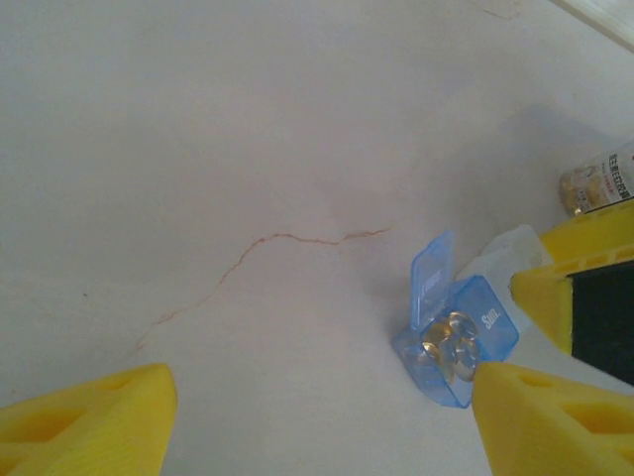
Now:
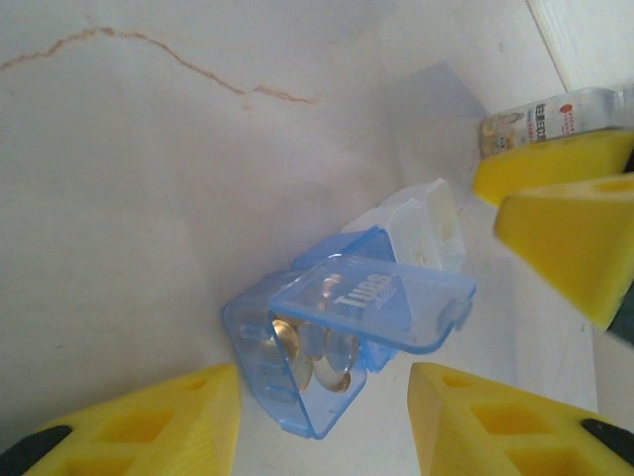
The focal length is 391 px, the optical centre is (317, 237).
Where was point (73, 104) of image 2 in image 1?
[252, 284]
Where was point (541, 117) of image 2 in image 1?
[615, 168]
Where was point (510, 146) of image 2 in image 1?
[590, 198]
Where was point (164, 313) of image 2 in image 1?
[310, 390]
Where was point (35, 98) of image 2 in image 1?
[236, 287]
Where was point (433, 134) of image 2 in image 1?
[502, 211]
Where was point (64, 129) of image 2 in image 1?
[250, 298]
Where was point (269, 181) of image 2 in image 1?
[363, 294]
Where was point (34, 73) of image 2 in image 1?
[235, 275]
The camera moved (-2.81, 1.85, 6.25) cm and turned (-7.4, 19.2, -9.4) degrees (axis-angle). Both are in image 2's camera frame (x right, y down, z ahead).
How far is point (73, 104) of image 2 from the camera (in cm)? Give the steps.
In image 1: (252, 284)
Lens distortion: small
With the camera's turn undone = (252, 284) rotated by (7.4, -19.2, 9.4) degrees = (101, 211)
Shift in y = 211 - 104 = 107 px
Pixels from centre = 211 - 237 = -26 px
Depth = (focal length × move down - pixels from centre × move ahead) / shift = (391 × 1.85 - (-26) × 6.25) / 107 = (723.35 - (-162.5)) / 107 = 885.85 / 107 = 8.3 cm
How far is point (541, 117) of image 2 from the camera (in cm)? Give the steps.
In image 1: (615, 168)
Lens distortion: small
With the camera's turn undone = (615, 168) rotated by (7.4, -19.2, 9.4) degrees = (459, 164)
Shift in x = 459 - 541 = -82 px
Pixels from centre = 459 - 317 = 142 px
Depth = (focal length × move right - pixels from centre × move ahead) / shift = (391 × (-2.81) - 142 × 6.25) / (-82) = (-1098.71 - 887.5) / (-82) = -1986.21 / (-82) = 24.2 cm
